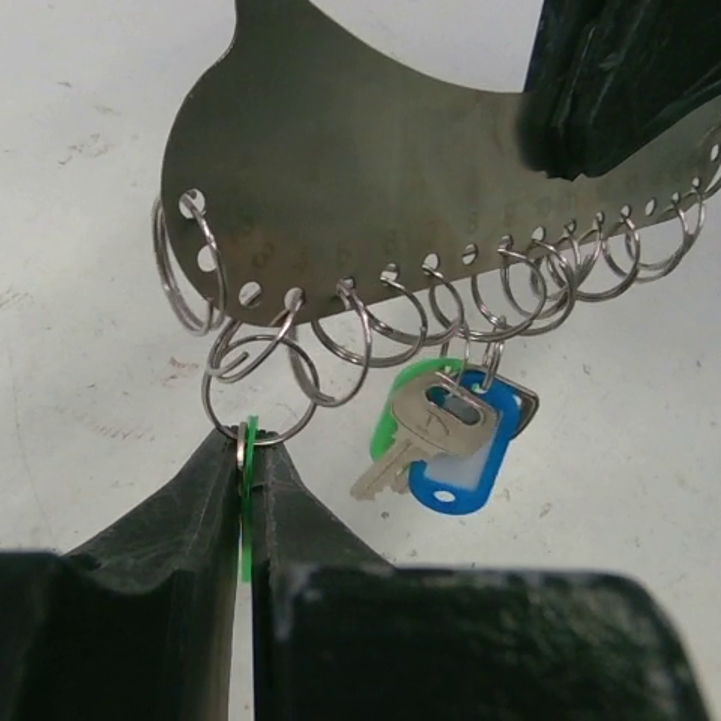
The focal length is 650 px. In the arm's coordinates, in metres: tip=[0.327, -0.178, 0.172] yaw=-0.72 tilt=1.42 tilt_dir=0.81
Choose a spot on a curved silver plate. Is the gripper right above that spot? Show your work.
Curved silver plate: pixel (356, 168)
Where the gripper would land: (249, 442)
Error right in the picture ~ 0.004 m
Error up in the picture ~ 0.020 m
Picture right, in the arm's axes = (cos(yaw), sin(yaw)) = (cos(-0.72), sin(-0.72)) = (0.752, -0.659)
Picture up, in the arm's axes = (-sin(yaw), cos(yaw)) = (0.659, 0.752)
Move = error right * picture right + error up * picture up = 0.004 * (0.752, -0.659) + 0.020 * (0.659, 0.752) = (0.016, 0.012) m
Target = tip + move = (0.327, -0.178) + (0.016, 0.012) = (0.343, -0.166) m
Length of the move = sqrt(0.016**2 + 0.012**2) = 0.02000 m
Lined up (within 0.02 m)? 0.02000 >= 0.02, so no
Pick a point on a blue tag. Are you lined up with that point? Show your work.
Blue tag: pixel (449, 481)
Where the gripper would land: (249, 442)
Error right in the picture ~ 0.056 m
Error up in the picture ~ 0.000 m
Picture right, in the arm's axes = (cos(yaw), sin(yaw)) = (cos(-0.72), sin(-0.72)) = (0.752, -0.659)
Picture up, in the arm's axes = (-sin(yaw), cos(yaw)) = (0.659, 0.752)
Move = error right * picture right + error up * picture up = 0.056 * (0.752, -0.659) + 0.000 * (0.659, 0.752) = (0.042, -0.037) m
Target = tip + move = (0.327, -0.178) + (0.042, -0.037) = (0.369, -0.215) m
Length of the move = sqrt(0.042**2 + (-0.037)**2) = 0.056 m
Lined up (within 0.02 m)? 0.056 >= 0.02, so no
